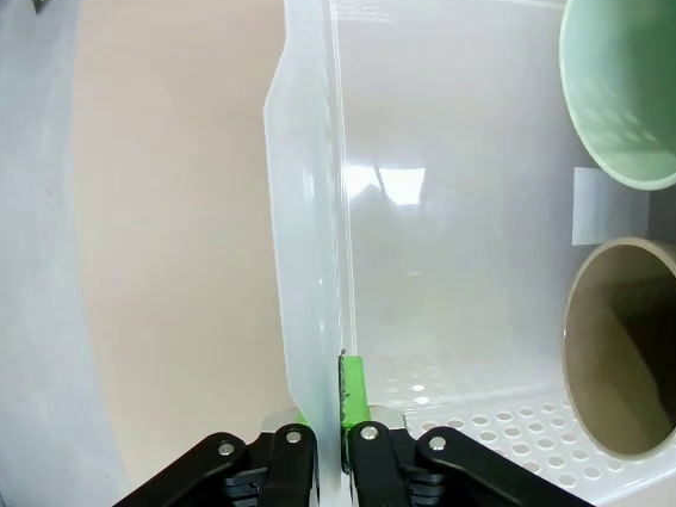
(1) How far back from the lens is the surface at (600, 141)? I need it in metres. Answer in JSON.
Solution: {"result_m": 0.17}
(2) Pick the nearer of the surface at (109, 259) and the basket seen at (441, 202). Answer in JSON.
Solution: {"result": "basket seen at (441, 202)"}
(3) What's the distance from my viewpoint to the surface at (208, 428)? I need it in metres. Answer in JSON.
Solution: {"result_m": 0.32}
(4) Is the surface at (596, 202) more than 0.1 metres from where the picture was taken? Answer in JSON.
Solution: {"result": true}
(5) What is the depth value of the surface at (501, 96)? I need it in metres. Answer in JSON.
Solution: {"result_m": 0.23}
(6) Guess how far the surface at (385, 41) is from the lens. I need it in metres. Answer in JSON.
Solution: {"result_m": 0.23}
